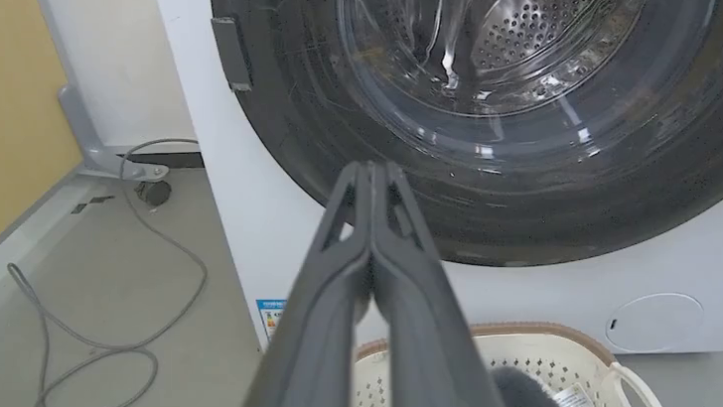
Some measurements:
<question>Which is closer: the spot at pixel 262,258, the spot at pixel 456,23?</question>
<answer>The spot at pixel 456,23</answer>
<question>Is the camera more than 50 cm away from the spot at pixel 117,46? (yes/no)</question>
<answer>Yes</answer>
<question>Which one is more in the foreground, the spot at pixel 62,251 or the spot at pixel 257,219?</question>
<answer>The spot at pixel 257,219</answer>
